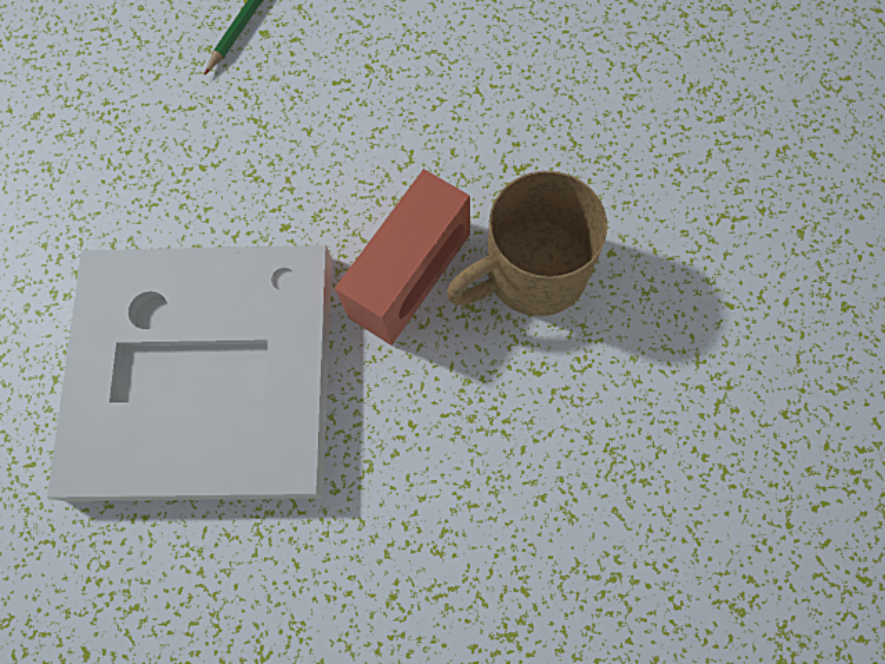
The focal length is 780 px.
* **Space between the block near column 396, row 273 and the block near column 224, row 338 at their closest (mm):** 14 mm
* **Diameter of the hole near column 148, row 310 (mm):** 28 mm
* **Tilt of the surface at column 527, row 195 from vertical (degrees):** 0 deg
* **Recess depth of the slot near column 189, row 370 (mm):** 9 mm
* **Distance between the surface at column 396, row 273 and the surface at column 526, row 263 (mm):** 110 mm
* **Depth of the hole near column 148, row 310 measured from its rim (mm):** 12 mm
